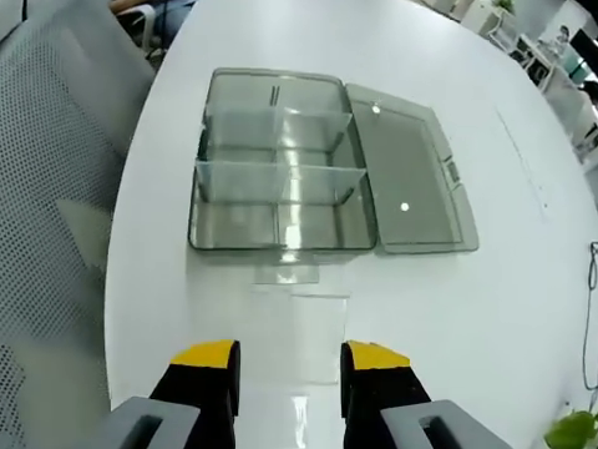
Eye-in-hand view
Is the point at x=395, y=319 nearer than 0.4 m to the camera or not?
yes
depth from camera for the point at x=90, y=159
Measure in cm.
approximately 17.9 cm
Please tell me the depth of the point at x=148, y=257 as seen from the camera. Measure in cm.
approximately 17.3 cm
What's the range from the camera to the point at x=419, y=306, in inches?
approximately 7.9 in
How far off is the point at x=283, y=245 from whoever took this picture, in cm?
approximately 19.6 cm
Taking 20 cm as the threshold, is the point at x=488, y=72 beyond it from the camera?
yes
